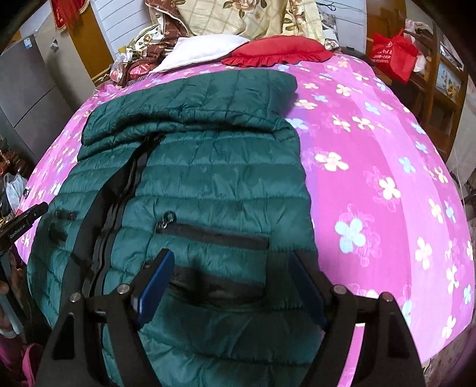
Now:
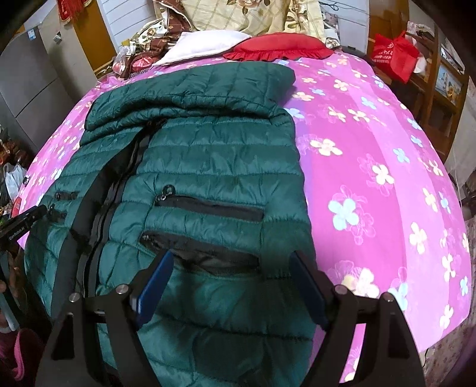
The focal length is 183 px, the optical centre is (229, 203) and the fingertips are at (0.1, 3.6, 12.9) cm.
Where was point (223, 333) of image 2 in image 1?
[230, 361]
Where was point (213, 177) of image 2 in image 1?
[215, 202]
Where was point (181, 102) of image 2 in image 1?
[179, 116]
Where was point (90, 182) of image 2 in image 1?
[89, 203]
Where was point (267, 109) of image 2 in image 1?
[270, 124]
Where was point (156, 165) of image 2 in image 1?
[155, 187]
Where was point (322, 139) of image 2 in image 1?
[328, 152]
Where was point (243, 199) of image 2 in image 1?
[247, 227]
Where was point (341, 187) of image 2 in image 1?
[348, 206]
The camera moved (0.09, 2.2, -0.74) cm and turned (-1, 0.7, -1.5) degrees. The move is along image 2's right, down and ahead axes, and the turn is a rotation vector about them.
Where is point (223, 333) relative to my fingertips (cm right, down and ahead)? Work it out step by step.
Match in image 1: (230, 361)
Lens distortion: too large to triangulate
Depth by eye ≈ 10.5 cm
Right of the camera ≈ -0.5 cm
Down from the camera ≈ 9.1 cm
From the fingertips = (right, down, depth) − fingertips = (-0.5, 9.1, 10.5) − (0.1, 3.6, 12.9) = (-0.6, 5.5, -2.4) cm
Between the fingers? no
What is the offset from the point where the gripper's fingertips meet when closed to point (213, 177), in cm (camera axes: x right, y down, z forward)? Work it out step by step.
Match in image 1: (215, 202)
Lens distortion: small
With the camera's turn undone = (215, 202) rotated by (1, -0.7, 1.5) degrees = (213, 198)
Parallax in y = 198 − 177 = 21 px
Pixels from centre = 198 − 203 = -5 px
Depth = (focal length × move down − pixels from centre × move ahead) ÷ parallax = (183 × 2.2 − (-5) × (-0.74)) ÷ 21 = (402.6 − 3.7) ÷ 21 = 398.9 ÷ 21 = 19.0 cm
Right of the camera = (x − centre x) × depth ÷ focal length = (213 − 229) × 19.0 ÷ 183 = -1.7 cm
Down from the camera = (y − centre y) × depth ÷ focal length = (177 − 203) × 19.0 ÷ 183 = -2.7 cm
From the fingertips = (right, down, depth) − fingertips = (-1.7, -2.7, 19.0) − (0.1, 3.6, 12.9) = (-1.8, -6.3, 6.1) cm
Between the fingers? no
